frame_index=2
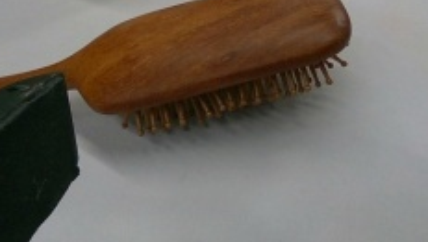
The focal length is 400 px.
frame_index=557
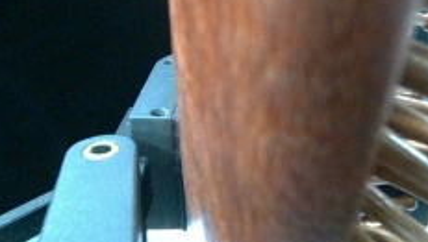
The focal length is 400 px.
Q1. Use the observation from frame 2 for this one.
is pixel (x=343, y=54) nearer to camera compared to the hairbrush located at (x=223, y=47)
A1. No.

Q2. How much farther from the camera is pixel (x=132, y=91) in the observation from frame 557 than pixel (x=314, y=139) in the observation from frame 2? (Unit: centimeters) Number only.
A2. 114

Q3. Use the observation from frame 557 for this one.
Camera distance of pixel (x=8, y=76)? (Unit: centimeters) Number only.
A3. 115

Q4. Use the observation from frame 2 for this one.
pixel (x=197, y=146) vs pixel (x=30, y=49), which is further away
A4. pixel (x=30, y=49)

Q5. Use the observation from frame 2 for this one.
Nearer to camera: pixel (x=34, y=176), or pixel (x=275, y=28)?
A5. pixel (x=34, y=176)

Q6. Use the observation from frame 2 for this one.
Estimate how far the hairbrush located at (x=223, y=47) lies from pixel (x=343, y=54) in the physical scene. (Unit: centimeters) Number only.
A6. 10

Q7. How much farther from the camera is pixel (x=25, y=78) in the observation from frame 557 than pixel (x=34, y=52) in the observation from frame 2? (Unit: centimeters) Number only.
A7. 89

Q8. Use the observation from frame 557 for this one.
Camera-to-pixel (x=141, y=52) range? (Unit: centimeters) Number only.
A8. 129

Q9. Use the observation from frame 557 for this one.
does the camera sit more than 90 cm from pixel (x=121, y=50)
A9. Yes.

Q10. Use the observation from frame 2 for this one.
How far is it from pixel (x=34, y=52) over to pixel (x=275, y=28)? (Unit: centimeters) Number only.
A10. 18

